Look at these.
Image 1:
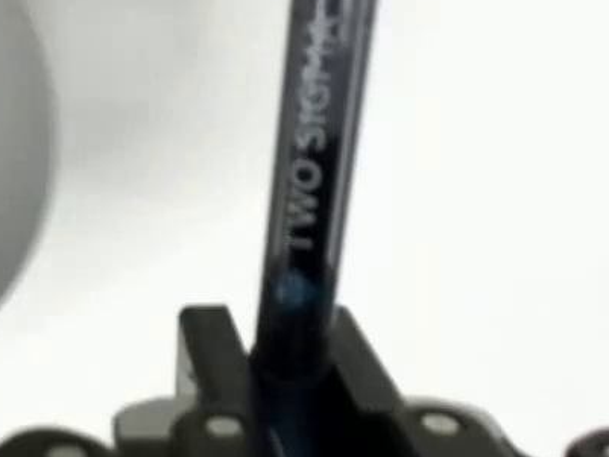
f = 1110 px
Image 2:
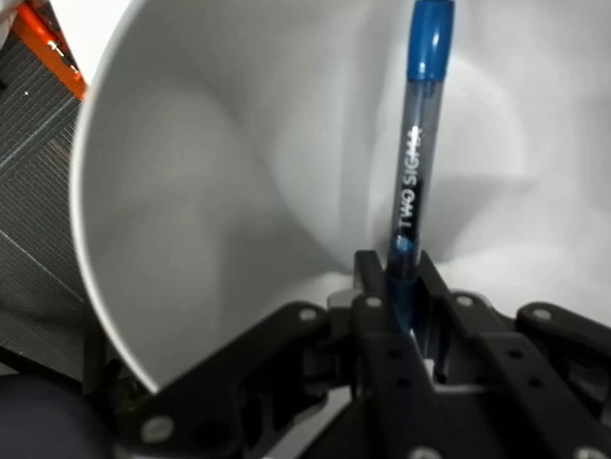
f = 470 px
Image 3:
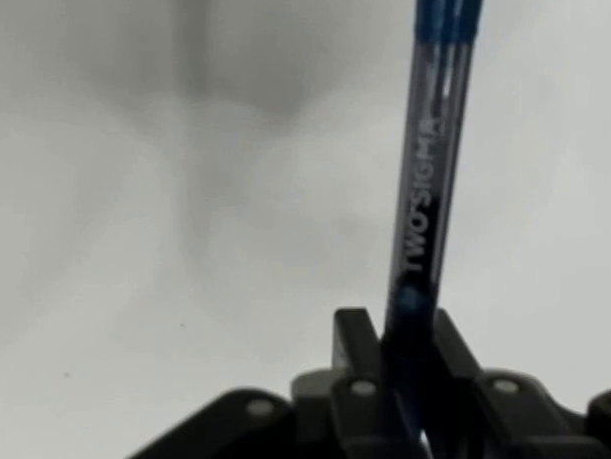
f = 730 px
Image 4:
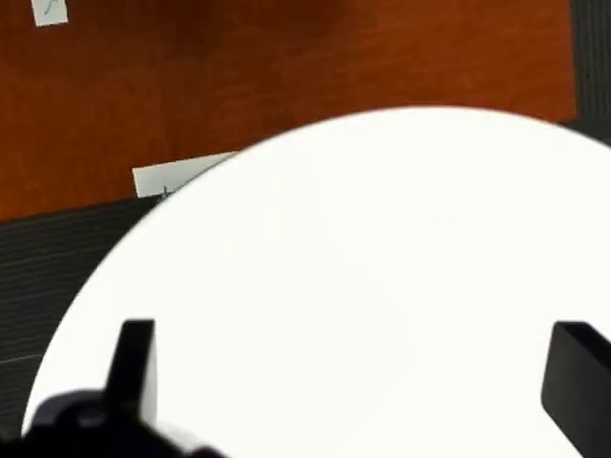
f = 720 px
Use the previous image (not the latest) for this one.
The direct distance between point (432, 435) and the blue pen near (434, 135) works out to 6 centimetres.
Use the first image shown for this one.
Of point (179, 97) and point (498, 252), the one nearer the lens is point (179, 97).
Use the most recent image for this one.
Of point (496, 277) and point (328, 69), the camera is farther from point (328, 69).
